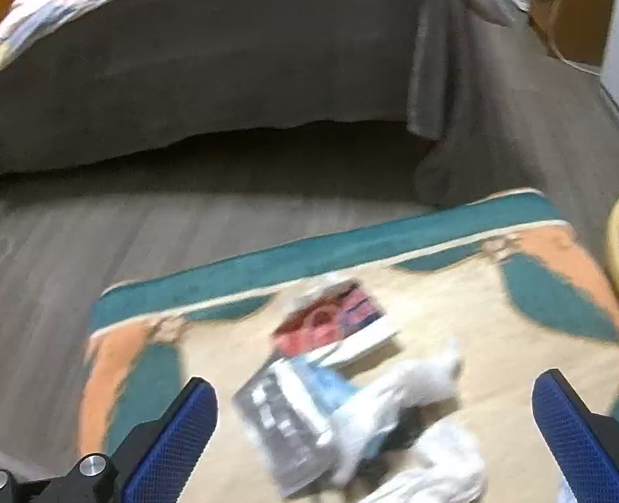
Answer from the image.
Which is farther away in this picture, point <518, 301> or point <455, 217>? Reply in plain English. Of point <518, 301> and point <455, 217>, the more distant from the viewpoint is point <455, 217>.
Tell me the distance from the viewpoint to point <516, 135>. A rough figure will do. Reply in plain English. The distance between the lens and point <516, 135> is 0.85 m.
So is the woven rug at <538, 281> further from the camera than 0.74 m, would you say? Nope.
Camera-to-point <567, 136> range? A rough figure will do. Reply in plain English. Measured from the camera, point <567, 136> is 0.83 m away.
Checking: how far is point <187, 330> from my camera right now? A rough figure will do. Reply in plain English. The camera sees point <187, 330> at a depth of 0.35 m.
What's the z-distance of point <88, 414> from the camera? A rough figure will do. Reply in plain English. The camera is separated from point <88, 414> by 0.31 m.
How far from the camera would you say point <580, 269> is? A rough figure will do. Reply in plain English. The range from the camera to point <580, 269> is 0.31 m.
